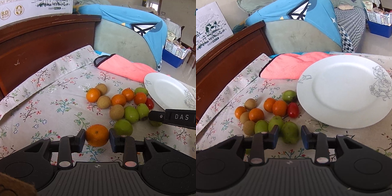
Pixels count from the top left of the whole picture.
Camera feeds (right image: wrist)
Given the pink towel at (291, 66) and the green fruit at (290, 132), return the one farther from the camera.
That would be the pink towel.
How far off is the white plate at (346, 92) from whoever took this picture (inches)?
Approximately 7.8 inches.
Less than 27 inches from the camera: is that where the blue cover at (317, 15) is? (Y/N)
Y
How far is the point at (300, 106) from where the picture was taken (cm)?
About 21.7 centimeters.
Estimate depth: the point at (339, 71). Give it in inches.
Around 9.6 inches.
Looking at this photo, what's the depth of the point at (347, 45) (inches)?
The camera is 15.8 inches from the point at (347, 45).
